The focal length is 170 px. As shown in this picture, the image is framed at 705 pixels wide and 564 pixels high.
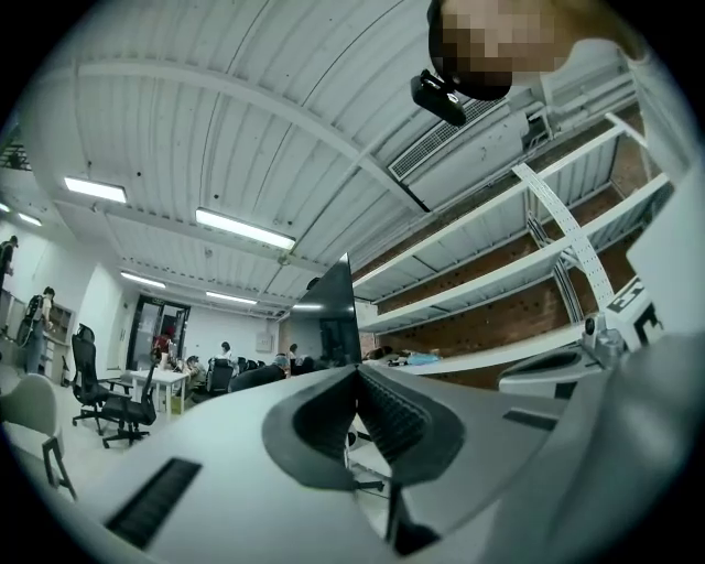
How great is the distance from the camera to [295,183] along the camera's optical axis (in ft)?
5.461

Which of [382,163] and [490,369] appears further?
[382,163]

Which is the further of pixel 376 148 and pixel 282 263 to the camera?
pixel 282 263

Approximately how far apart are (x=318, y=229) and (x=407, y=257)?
1550 millimetres

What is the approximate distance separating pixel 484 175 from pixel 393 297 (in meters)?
1.723

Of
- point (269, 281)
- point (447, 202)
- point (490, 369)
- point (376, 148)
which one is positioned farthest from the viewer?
point (269, 281)

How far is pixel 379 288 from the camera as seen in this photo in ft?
6.153

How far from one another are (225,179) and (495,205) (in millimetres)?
2481

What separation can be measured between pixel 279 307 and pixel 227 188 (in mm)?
3750

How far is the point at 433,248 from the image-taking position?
1.228m

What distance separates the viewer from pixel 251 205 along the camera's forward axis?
1821mm

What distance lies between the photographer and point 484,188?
4.418 feet

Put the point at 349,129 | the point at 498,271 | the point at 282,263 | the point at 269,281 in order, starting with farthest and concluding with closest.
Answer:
the point at 269,281, the point at 282,263, the point at 349,129, the point at 498,271

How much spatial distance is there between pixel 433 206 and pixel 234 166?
2220 millimetres

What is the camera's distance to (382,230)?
248.7 cm

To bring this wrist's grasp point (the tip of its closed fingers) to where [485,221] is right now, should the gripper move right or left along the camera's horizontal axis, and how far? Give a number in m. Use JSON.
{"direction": "right", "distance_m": 0.934}

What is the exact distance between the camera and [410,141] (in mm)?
1309

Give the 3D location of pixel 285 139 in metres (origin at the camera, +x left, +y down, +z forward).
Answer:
(0.617, -1.340, 1.210)

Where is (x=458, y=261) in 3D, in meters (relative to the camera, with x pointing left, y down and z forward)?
(-1.031, -0.201, 1.441)

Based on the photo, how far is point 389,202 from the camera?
6.532ft

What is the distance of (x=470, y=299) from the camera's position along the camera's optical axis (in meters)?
1.173

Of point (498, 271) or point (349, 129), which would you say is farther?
point (349, 129)

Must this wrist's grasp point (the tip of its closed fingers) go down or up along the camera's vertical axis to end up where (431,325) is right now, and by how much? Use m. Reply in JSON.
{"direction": "down", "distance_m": 0.398}

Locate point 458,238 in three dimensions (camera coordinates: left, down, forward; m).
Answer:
(-0.815, -0.336, 1.123)

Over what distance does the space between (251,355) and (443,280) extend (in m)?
5.257

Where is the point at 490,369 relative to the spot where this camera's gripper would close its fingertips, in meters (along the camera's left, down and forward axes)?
(-1.148, 0.675, 0.945)

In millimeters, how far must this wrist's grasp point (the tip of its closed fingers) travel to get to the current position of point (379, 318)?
1282
